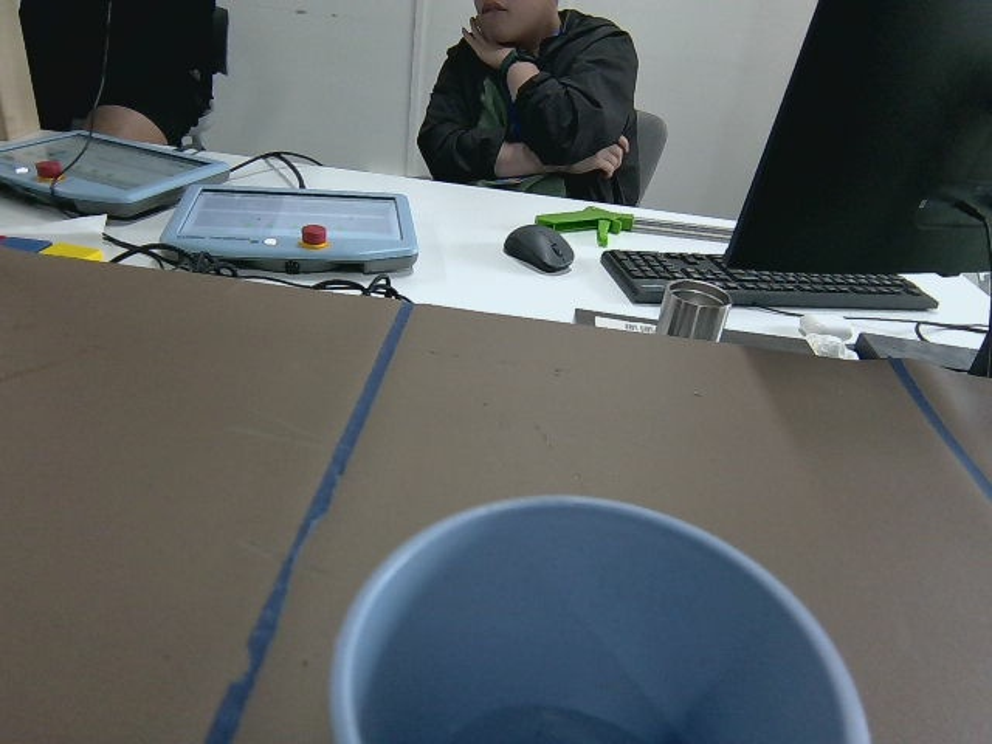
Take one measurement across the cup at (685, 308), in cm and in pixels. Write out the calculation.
Actual size ≈ 5.6 cm
Endpoints: (661, 304), (726, 315)
Apparent size = √((726 - 661)² + (315 - 304)²) = 66 px
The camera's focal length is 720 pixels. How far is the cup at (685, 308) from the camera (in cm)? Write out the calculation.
Depth = focal length × actual size / apparent size = 720 × 5.6 / 66 = 61.1 cm
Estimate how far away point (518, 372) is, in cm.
51.0
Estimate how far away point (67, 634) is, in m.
0.288
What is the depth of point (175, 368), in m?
0.463
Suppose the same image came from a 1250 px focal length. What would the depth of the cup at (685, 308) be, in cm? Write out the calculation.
Depth = focal length × actual size / apparent size = 1250 × 5.6 / 66 = 106.1 cm
